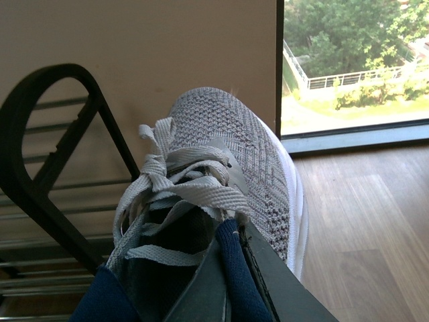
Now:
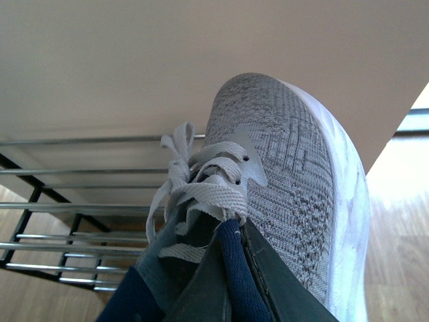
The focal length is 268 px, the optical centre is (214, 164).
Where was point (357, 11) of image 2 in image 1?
[258, 51]
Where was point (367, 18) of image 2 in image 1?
[267, 56]
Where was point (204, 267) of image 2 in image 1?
on the gripper
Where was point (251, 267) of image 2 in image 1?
on the gripper
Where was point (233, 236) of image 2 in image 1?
on the gripper
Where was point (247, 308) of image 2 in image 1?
on the gripper
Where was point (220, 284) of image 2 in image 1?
on the gripper
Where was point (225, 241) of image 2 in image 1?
on the gripper
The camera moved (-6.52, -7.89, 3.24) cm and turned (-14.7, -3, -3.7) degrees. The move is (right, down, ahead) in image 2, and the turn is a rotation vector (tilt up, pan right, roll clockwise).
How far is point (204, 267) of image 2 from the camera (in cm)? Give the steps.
Match in image 1: it moves with the camera, so can't triangulate
Estimated depth ≈ 7.0 cm
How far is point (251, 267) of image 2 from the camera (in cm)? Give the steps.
Match in image 1: it moves with the camera, so can't triangulate
Estimated depth ≈ 7.2 cm
